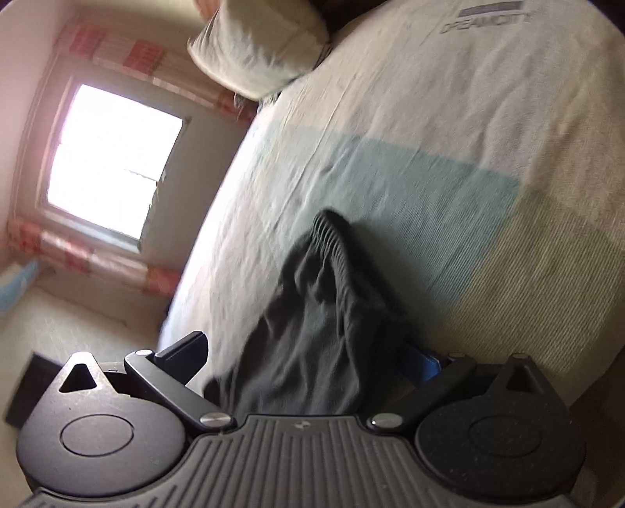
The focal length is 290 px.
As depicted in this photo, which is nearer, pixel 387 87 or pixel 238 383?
pixel 387 87

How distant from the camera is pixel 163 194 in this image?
7.790 ft

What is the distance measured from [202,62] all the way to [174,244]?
2.025 m

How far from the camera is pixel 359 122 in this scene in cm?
26.5

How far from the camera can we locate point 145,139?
217.9 centimetres

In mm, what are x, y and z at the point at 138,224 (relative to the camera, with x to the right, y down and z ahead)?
(-1607, -442, 2531)

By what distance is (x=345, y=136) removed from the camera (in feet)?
0.937

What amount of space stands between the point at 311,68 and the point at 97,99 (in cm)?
253.1

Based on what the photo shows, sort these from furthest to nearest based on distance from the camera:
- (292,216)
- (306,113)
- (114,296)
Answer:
(114,296) > (306,113) > (292,216)

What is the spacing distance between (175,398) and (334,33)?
2.448 ft

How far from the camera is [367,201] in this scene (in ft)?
0.695

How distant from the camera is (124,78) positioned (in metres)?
1.769

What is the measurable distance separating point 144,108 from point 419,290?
9.130ft

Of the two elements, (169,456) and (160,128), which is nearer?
(169,456)

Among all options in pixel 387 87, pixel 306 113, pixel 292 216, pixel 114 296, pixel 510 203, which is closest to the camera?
pixel 510 203

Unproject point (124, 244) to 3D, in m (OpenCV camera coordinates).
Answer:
(-1.760, -0.244, 2.503)

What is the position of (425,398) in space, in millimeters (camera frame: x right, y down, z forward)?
(31, 32, 63)

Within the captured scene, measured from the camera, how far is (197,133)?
2192 mm

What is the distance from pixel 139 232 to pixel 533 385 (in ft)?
10.016

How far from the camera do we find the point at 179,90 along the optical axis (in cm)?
186.4

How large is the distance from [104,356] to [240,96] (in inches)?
92.40

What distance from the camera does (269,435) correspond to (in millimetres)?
50

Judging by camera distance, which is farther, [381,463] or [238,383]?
[238,383]
